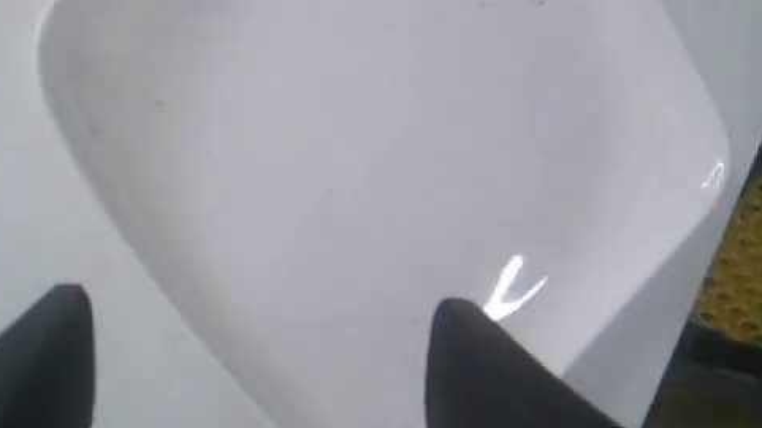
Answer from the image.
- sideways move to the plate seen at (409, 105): right by 5.2 centimeters
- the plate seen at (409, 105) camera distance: 29.8 centimeters
